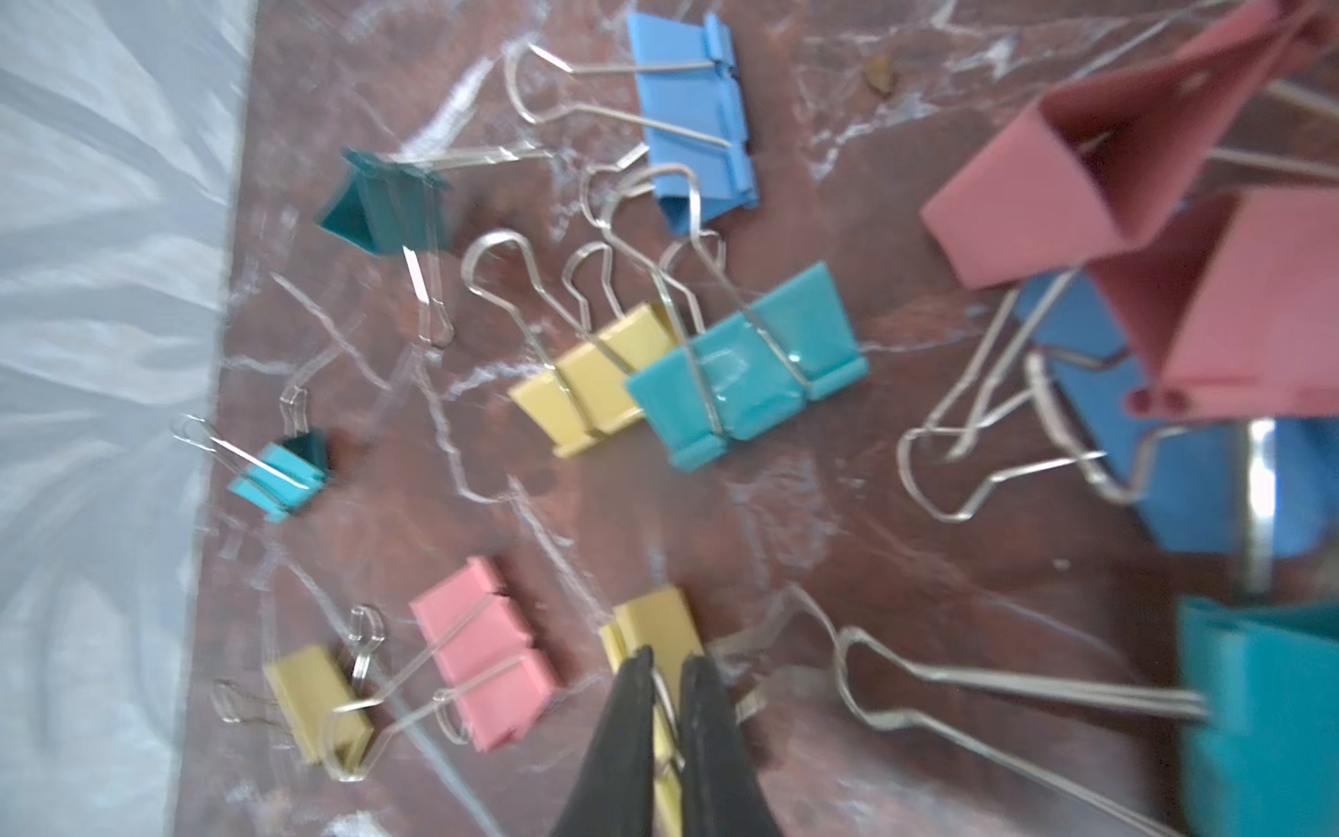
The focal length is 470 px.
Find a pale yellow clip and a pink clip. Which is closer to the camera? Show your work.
Pale yellow clip: pixel (653, 620), depth ≈ 12.1 cm
Pink clip: pixel (1071, 190), depth ≈ 5.7 cm
Depths: 5.7 < 12.1
Closer: pink clip
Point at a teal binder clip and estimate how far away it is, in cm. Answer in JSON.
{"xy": [778, 356], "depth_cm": 10.5}
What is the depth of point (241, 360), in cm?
29.2
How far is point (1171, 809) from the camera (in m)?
0.081
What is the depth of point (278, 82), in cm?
29.4
